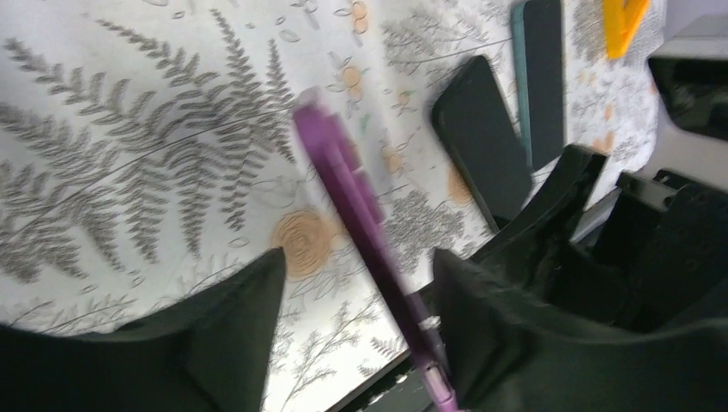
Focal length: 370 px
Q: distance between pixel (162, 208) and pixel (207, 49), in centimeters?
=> I get 7.2 cm.
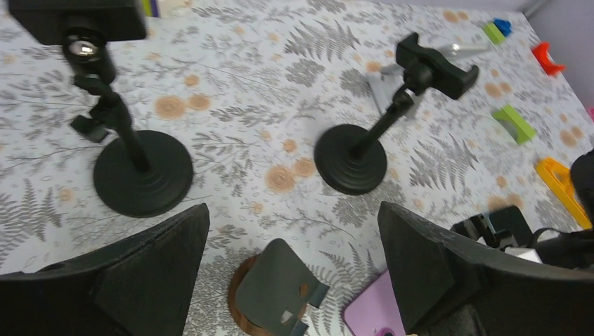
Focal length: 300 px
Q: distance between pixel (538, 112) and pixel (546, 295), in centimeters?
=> I get 74.5 cm.
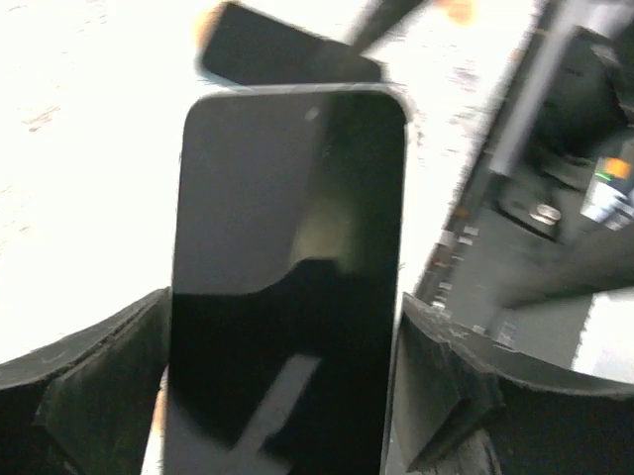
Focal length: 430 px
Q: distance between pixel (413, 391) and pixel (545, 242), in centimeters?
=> I get 29.5 cm.
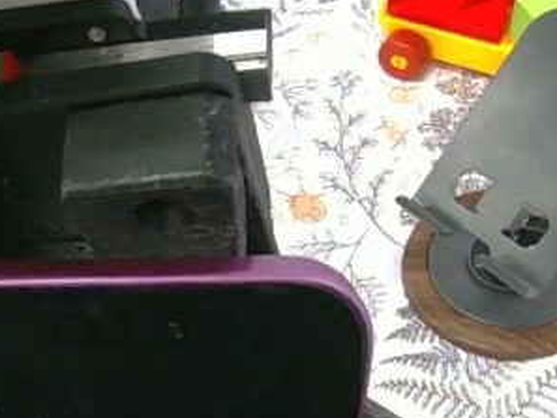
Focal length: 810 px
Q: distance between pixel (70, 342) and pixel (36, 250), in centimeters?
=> I get 3.7 cm.
